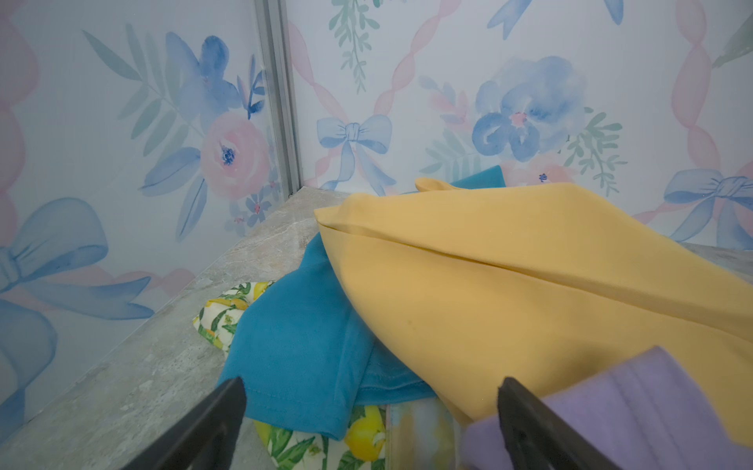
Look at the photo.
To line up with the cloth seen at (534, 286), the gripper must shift right.
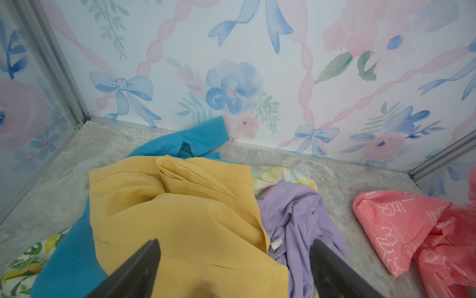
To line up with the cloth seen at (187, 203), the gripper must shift left.
